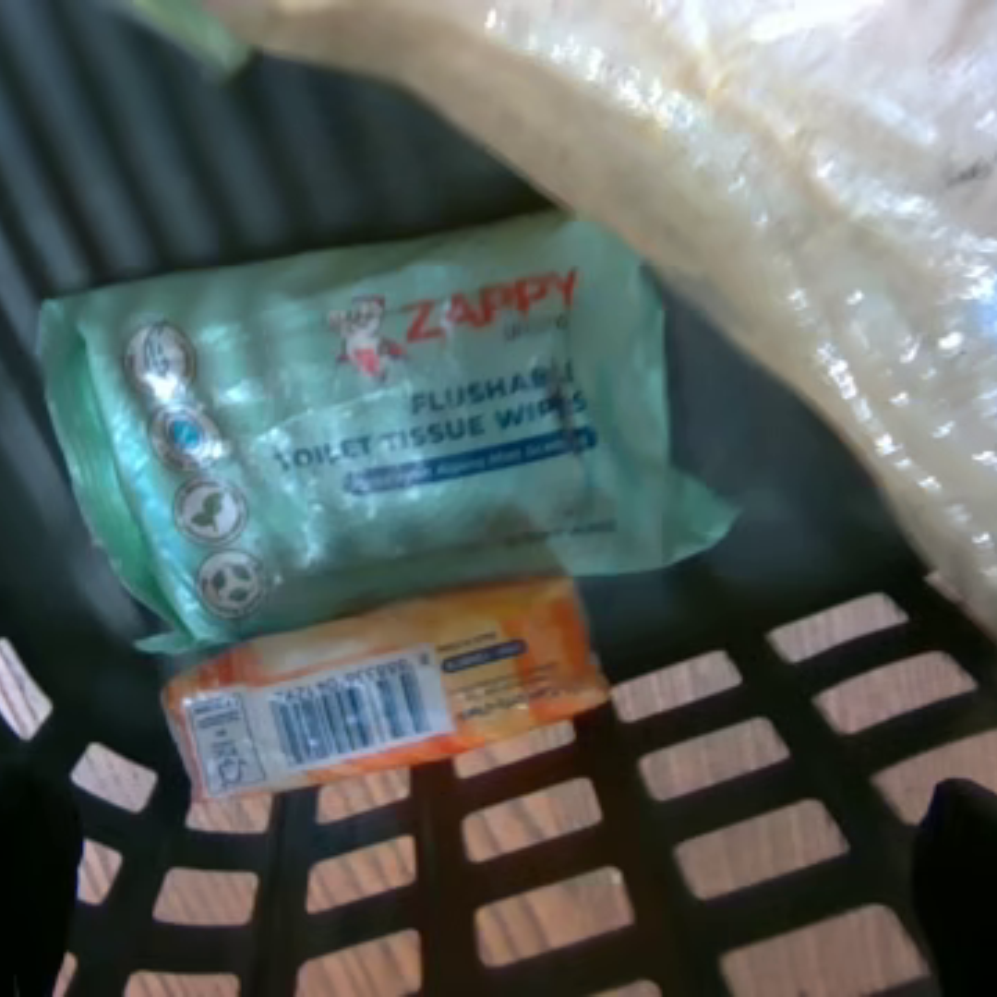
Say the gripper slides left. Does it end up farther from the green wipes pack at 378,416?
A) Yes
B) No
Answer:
B
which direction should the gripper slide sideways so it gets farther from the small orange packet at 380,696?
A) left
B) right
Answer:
B
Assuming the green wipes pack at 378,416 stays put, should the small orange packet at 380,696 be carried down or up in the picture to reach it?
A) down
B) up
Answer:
B
